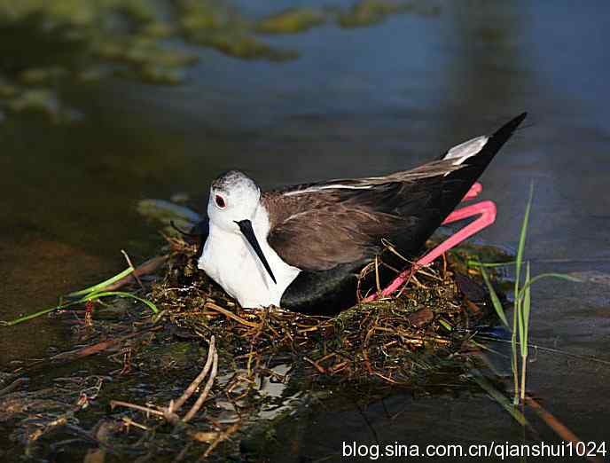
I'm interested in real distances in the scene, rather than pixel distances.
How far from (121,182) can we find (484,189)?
2432 mm

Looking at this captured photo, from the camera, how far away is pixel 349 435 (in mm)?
3932

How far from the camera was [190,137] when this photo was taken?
298 inches

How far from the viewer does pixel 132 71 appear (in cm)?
880

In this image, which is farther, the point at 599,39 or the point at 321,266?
the point at 599,39

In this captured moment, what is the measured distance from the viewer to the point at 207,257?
16.4 feet

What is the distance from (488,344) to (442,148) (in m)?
2.70

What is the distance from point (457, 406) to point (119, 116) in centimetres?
460

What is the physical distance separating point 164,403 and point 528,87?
16.6 ft

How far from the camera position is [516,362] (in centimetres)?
448

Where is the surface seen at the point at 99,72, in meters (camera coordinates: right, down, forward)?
(-1.79, -1.39, 8.75)

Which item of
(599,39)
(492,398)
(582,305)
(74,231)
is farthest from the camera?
(599,39)

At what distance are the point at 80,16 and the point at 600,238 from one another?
620cm

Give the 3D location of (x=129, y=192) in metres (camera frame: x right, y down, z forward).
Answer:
(-1.16, -0.26, 6.65)

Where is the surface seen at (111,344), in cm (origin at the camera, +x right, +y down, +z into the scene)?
(-90, 52, 467)

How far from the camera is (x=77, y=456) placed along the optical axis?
3795 millimetres

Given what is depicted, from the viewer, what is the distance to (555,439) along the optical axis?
12.7 feet

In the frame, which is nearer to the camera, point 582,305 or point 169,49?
point 582,305

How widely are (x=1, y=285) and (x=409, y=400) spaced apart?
7.82 feet

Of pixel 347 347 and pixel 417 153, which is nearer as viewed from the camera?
pixel 347 347

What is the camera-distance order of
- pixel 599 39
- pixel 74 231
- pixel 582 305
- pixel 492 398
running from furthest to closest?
pixel 599 39 > pixel 74 231 > pixel 582 305 > pixel 492 398

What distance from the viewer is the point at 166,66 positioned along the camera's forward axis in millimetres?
8906

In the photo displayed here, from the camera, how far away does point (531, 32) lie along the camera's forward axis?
30.5ft
